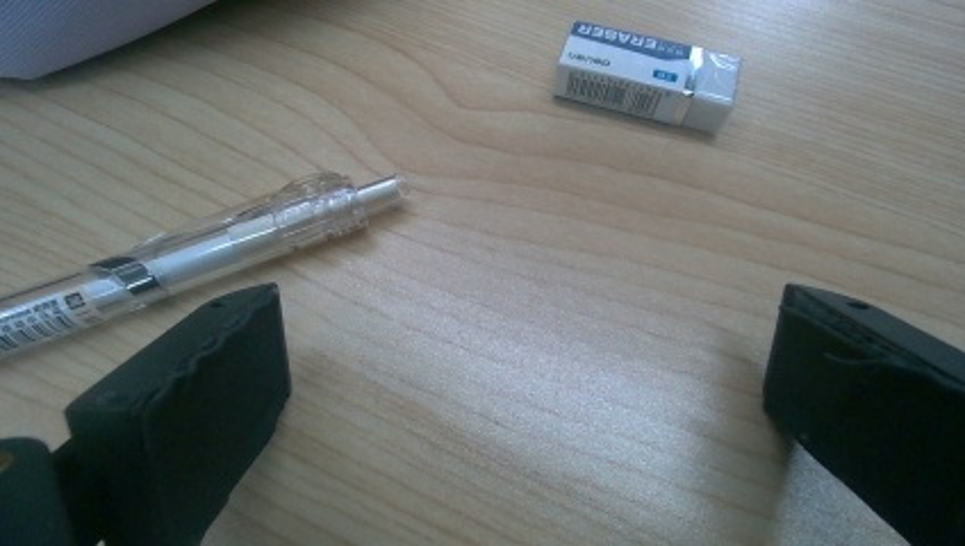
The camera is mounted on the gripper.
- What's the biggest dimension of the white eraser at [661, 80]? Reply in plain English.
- The real-world length of the white eraser at [661, 80] comes to approximately 4.3 cm.
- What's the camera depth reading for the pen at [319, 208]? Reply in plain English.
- The pen at [319, 208] has a depth from the camera of 10.6 cm.
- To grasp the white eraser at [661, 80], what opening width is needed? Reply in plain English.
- A gripper closing on the white eraser at [661, 80] needs an opening of about 1.9 cm.
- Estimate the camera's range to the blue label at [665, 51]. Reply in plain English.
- From the viewpoint of this photo, the blue label at [665, 51] is 12.3 cm away.
